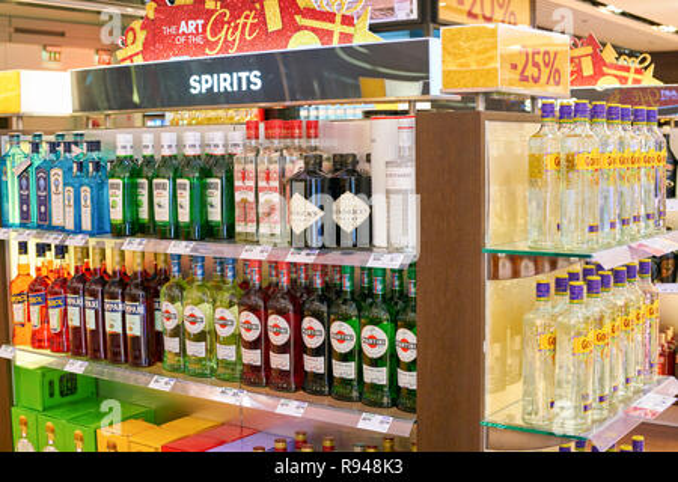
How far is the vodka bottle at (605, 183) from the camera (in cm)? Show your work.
Opposite edges: (602, 102), (612, 245)
Actual size ≈ 39.3 cm
Size in the image = sqrt((612 - 602)^2 + (245 - 102)^2) = 143 px
Focal length ≈ 800 px
Depth = focal length * actual size / size in the image = 800 * 39.3 / 143 = 219.9 cm
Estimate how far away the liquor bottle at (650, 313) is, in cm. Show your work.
Opposite edges: (646, 258), (654, 380)
Actual size ≈ 38.3 cm
Size in the image = sqrt((654 - 646)^2 + (380 - 258)^2) = 122 px
Depth = focal length * actual size / size in the image = 800 * 38.3 / 122 = 251.1 cm
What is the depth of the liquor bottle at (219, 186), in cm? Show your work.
Opposite edges: (219, 131), (219, 240)
Actual size ≈ 36.3 cm
Size in the image = 240 - 131 = 109 px
Depth = focal length * actual size / size in the image = 800 * 36.3 / 109 = 266.4 cm
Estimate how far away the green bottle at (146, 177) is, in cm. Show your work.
Opposite edges: (147, 132), (143, 234)
Actual size ≈ 36.5 cm
Size in the image = sqrt((147 - 143)^2 + (234 - 132)^2) = 102 px
Depth = focal length * actual size / size in the image = 800 * 36.5 / 102 = 286.3 cm
